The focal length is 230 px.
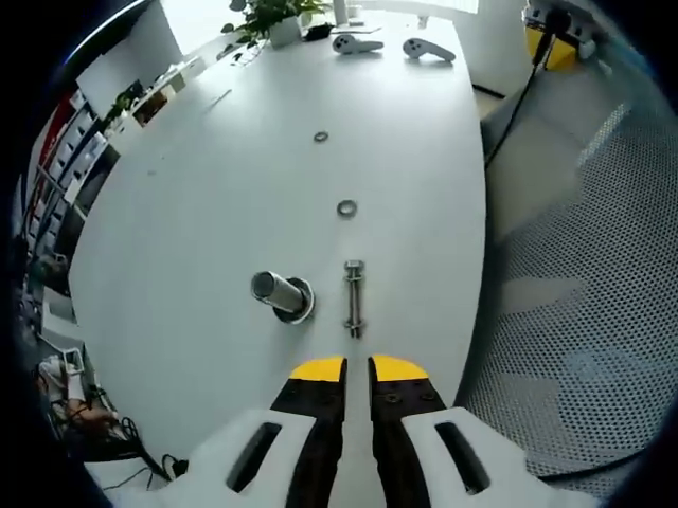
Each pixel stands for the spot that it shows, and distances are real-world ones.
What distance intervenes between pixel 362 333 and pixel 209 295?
0.528ft

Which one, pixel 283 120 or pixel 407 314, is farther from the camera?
pixel 283 120

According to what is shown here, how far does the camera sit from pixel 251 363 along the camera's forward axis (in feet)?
0.556

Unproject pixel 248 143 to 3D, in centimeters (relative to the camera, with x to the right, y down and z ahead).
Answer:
(-15.8, -17.1, 27.8)

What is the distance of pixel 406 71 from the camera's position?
13.11 inches

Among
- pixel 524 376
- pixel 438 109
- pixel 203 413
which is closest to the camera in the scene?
pixel 524 376

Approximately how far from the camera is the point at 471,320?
0.166 meters

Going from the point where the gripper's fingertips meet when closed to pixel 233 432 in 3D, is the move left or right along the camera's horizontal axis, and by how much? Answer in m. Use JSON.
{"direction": "left", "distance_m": 0.034}

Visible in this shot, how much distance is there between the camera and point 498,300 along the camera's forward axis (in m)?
0.173

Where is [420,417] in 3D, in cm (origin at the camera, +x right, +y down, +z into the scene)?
(2.1, 5.0, 5.5)

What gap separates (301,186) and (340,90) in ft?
0.751

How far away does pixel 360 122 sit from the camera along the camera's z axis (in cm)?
26.7

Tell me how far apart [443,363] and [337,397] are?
12.0 cm

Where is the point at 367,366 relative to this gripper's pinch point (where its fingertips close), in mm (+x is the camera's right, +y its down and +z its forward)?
(13, 36, 39)

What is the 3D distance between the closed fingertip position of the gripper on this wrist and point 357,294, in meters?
0.063

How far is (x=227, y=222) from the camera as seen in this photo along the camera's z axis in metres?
0.227

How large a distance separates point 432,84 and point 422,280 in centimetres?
37.5

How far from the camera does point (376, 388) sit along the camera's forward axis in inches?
2.93

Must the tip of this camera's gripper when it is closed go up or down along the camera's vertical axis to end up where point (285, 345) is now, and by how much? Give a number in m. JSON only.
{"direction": "down", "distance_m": 0.024}

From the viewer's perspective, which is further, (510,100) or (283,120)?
(283,120)

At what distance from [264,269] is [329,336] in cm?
8.8

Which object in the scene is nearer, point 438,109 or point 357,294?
point 357,294

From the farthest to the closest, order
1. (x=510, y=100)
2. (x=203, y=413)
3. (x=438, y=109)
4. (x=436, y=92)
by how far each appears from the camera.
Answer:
(x=436, y=92) → (x=438, y=109) → (x=510, y=100) → (x=203, y=413)

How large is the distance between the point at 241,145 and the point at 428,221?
0.946 feet

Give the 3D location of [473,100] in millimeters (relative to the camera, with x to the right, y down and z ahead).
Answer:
(213, -280, 283)

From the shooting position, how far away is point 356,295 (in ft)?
0.598

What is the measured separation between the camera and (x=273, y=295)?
0.127m
